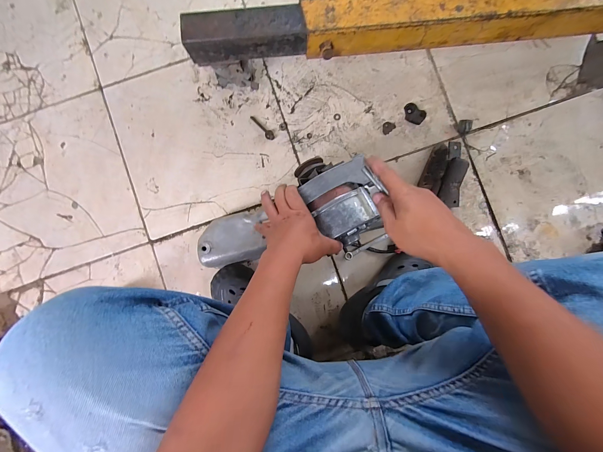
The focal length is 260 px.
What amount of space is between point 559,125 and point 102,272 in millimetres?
1186

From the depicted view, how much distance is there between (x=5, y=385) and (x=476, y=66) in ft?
3.103

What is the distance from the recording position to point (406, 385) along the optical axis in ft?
1.014

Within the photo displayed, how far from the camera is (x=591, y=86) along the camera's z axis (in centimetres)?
63.7

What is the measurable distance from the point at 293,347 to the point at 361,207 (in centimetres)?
32.6

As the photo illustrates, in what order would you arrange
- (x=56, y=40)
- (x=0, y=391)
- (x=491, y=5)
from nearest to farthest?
(x=0, y=391) → (x=491, y=5) → (x=56, y=40)

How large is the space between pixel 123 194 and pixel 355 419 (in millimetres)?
675

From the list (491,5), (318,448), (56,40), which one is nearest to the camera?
(318,448)

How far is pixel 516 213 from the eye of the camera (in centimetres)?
63.3

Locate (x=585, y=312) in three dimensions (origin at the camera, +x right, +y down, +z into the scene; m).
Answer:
(0.280, 0.085, 0.254)

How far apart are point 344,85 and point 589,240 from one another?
2.304 ft

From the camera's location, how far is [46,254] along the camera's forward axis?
63.2 cm

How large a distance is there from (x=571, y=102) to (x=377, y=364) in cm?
79.9

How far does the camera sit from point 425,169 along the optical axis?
24.48 inches

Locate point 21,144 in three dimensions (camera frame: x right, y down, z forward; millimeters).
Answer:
(-694, -202, 638)

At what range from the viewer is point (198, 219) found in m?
0.633

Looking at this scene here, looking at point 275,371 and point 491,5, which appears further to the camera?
point 491,5

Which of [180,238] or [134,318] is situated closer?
[134,318]

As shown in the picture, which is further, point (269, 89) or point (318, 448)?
point (269, 89)

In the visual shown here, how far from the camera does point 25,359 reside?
7.90 inches

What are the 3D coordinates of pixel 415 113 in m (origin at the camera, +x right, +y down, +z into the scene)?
(0.282, -0.277, 0.636)

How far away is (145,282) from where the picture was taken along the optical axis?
629 mm

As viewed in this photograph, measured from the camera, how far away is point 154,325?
25.5 centimetres
